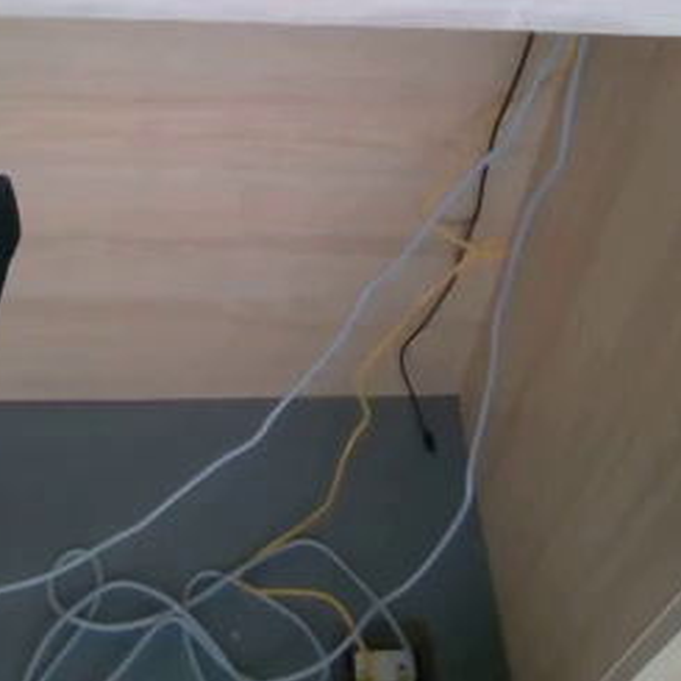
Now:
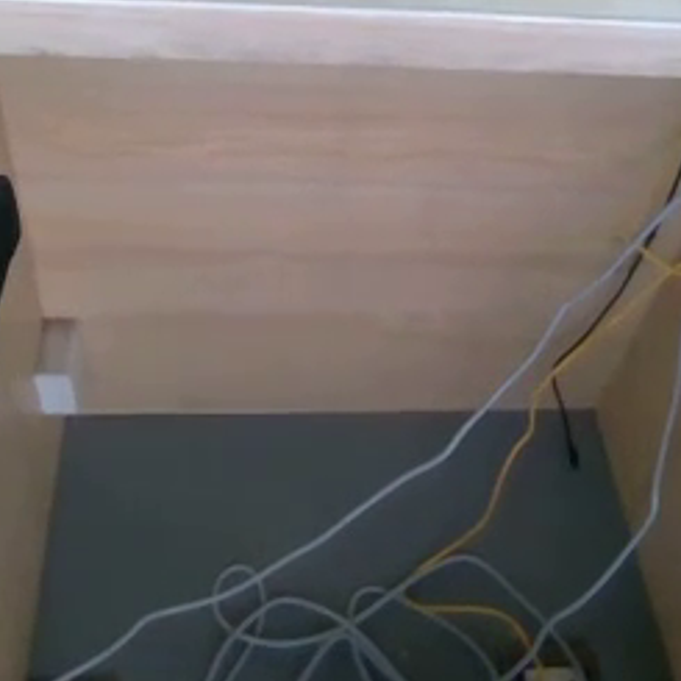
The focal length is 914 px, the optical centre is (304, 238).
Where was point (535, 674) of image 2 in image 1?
[361, 656]
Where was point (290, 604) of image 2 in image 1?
[126, 588]
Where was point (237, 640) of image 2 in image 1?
[67, 623]
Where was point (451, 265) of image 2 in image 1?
[278, 248]
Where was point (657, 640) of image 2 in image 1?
[493, 624]
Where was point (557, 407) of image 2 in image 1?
[406, 393]
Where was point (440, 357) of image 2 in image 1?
[287, 341]
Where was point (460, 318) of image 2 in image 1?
[298, 302]
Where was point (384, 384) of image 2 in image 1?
[237, 369]
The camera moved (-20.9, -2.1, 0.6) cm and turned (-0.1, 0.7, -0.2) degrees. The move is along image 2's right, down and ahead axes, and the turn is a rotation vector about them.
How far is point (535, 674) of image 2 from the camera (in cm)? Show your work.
Same point in image 1: (361, 656)
Lens distortion: small
Without the rotation = (361, 656) rotated by (0.1, -0.7, 0.2) degrees = (348, 654)
Shift in x = 348 − 535 = -187 px
Pixels from centre = 348 − 304 = 44 px
Depth = (focal length × move right − pixels from centre × move ahead) / shift = (914 × (-20.9) − 44 × 0.6) / (-187) = (-19102.6 − 26.4) / (-187) = -19129 / (-187) = 102.3 cm
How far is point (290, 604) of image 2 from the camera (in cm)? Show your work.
Same point in image 1: (126, 588)
Lens distortion: small
Without the rotation = (126, 588) rotated by (0.1, -0.7, 0.2) degrees = (113, 586)
Shift in x = 113 − 290 = -177 px
Pixels from centre = 113 − 304 = -191 px
Depth = (focal length × move right − pixels from centre × move ahead) / shift = (914 × (-20.9) − (-191) × 0.6) / (-177) = (-19102.6 − (-114.6)) / (-177) = -18988 / (-177) = 107.3 cm
